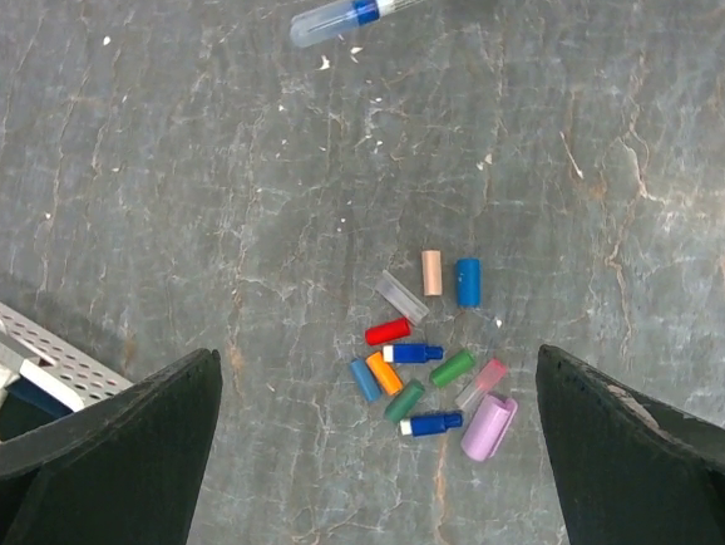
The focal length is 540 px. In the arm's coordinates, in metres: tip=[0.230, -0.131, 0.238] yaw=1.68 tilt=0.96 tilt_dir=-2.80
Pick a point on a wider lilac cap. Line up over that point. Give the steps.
Wider lilac cap: pixel (488, 427)
Spot straight below the gripper: (485, 331)
Offset right in the picture ≈ 0.003 m
Offset up in the picture ≈ -0.061 m
Picture right, in the arm's axes = (cos(yaw), sin(yaw)) = (cos(1.68), sin(1.68)) = (-0.109, 0.994)
Picture up, in the arm's axes = (-sin(yaw), cos(yaw)) = (-0.994, -0.109)
Move = offset right × picture right + offset up × picture up = 0.003 × (-0.109, 0.994) + (-0.061) × (-0.994, -0.109) = (0.060, 0.010) m
Goal = tip + move = (0.230, -0.131) + (0.060, 0.010) = (0.290, -0.121) m
Length of the move = √(0.060² + 0.010²) = 0.061 m
Lined up before the move (within 0.02 m)? 0.061 ≥ 0.02, so no
